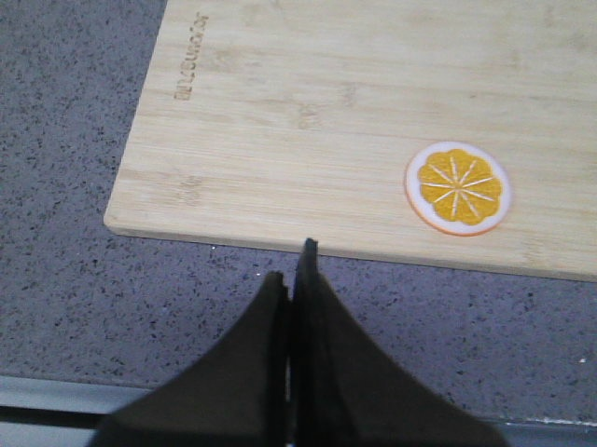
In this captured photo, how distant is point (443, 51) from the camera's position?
0.998 feet

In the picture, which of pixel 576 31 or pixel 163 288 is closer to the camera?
pixel 163 288

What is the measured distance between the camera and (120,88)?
31.2 cm

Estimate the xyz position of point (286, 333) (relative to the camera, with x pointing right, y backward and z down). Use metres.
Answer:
(-0.003, -0.115, 0.033)

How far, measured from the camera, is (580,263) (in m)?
0.244

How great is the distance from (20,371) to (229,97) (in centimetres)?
19.0

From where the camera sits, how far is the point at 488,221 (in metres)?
0.248

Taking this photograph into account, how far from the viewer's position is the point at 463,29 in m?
0.311

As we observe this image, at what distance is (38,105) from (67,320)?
0.149 metres

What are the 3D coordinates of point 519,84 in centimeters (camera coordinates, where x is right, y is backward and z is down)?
(14.0, -29.3, -7.6)

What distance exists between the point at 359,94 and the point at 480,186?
0.305 feet

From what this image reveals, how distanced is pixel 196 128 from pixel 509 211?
18.8 centimetres

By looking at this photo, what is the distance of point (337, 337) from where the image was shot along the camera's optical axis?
0.086 m

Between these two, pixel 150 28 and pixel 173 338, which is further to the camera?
pixel 150 28

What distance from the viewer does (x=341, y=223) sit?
0.254m

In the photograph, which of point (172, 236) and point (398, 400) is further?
point (172, 236)

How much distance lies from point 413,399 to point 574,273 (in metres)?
0.220

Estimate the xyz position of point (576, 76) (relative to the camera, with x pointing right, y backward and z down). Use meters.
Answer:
(0.177, -0.296, -0.081)

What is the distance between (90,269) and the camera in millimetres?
258

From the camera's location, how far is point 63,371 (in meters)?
0.236

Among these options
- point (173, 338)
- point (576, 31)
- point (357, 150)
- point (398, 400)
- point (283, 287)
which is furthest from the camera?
point (576, 31)

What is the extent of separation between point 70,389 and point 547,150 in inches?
11.54

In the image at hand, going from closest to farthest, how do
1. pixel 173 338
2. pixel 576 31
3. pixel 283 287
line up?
pixel 283 287
pixel 173 338
pixel 576 31
